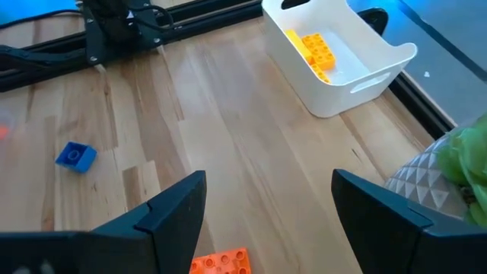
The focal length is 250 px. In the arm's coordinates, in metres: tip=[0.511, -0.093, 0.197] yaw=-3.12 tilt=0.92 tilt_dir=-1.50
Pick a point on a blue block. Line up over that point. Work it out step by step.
Blue block: pixel (77, 156)
Going straight down, the gripper lands at: (268, 247)
Gap right in the picture ≈ -0.244 m
Gap up in the picture ≈ 0.104 m
Picture right, in the arm's axes = (cos(yaw), sin(yaw)) = (cos(-3.12), sin(-3.12)) = (-1.000, -0.022)
Picture up, in the arm's axes = (-sin(yaw), cos(yaw)) = (0.022, -1.000)
Move = gap right × picture right + gap up × picture up = -0.244 × (-1.000, -0.022) + 0.104 × (0.022, -1.000) = (0.246, -0.099) m
New position = tip + move = (0.511, -0.093) + (0.246, -0.099) = (0.757, -0.192) m
Distance to move = √(0.246² + (-0.099)²) = 0.265 m
Lined up before moving (within 0.02 m)? 0.265 ≥ 0.02, so no
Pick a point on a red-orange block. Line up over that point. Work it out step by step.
Red-orange block: pixel (230, 262)
Going straight down, the gripper lands at: (268, 247)
Gap right in the picture ≈ -0.039 m
Gap up in the picture ≈ -0.017 m
Picture right, in the arm's axes = (cos(yaw), sin(yaw)) = (cos(-3.12), sin(-3.12)) = (-1.000, -0.022)
Picture up, in the arm's axes = (-sin(yaw), cos(yaw)) = (0.022, -1.000)
Move = gap right × picture right + gap up × picture up = -0.039 × (-1.000, -0.022) + (-0.017) × (0.022, -1.000) = (0.039, 0.018) m
New position = tip + move = (0.511, -0.093) + (0.039, 0.018) = (0.550, -0.075) m
Distance to move = √(0.039² + 0.018²) = 0.043 m
Lined up before moving (within 0.02 m)? 0.043 ≥ 0.02, so no
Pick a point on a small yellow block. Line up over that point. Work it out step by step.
Small yellow block: pixel (313, 41)
Going straight down, the gripper lands at: (268, 247)
Gap right in the picture ≈ 0.086 m
Gap up in the picture ≈ 0.301 m
Picture right, in the arm's axes = (cos(yaw), sin(yaw)) = (cos(-3.12), sin(-3.12)) = (-1.000, -0.022)
Picture up, in the arm's axes = (-sin(yaw), cos(yaw)) = (0.022, -1.000)
Move = gap right × picture right + gap up × picture up = 0.086 × (-1.000, -0.022) + 0.301 × (0.022, -1.000) = (-0.079, -0.303) m
New position = tip + move = (0.511, -0.093) + (-0.079, -0.303) = (0.432, -0.396) m
Distance to move = √((-0.079)² + (-0.303)²) = 0.313 m
Lined up before moving (within 0.02 m)? 0.313 ≥ 0.02, so no
